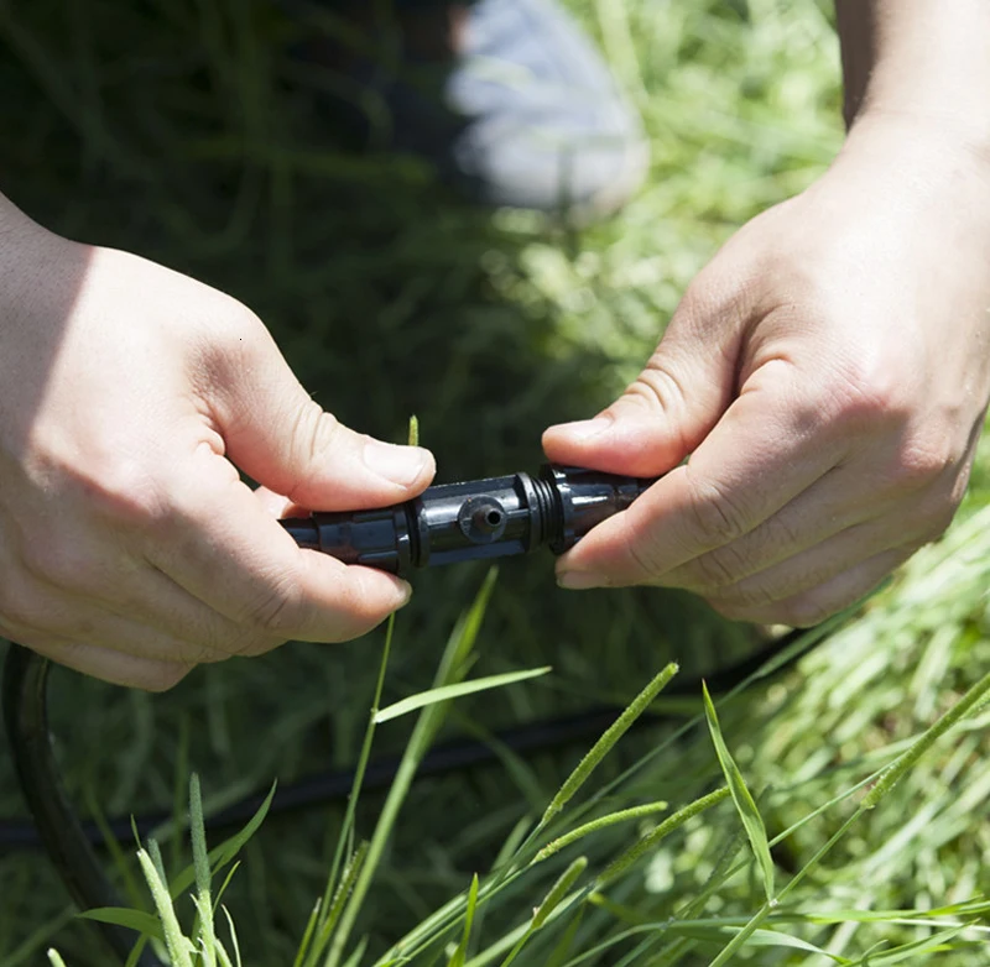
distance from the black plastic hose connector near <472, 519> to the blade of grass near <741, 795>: 94 mm.
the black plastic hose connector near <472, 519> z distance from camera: 462 mm.
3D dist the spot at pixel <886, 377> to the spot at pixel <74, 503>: 197 mm.
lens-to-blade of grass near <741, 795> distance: 451 mm.
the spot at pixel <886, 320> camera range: 461 mm.
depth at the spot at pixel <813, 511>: 473 mm.
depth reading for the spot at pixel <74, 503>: 437 mm.
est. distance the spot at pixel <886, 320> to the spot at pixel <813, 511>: 51 mm.
